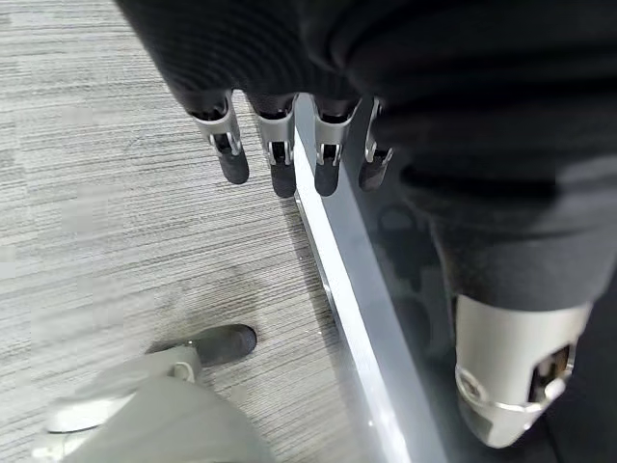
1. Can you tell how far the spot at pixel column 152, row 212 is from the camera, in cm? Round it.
It's 53 cm away.
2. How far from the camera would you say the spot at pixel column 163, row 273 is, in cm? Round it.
The depth is 52 cm.
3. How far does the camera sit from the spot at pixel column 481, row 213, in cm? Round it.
Around 5 cm.
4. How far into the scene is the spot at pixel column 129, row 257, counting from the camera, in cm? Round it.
Estimated at 51 cm.
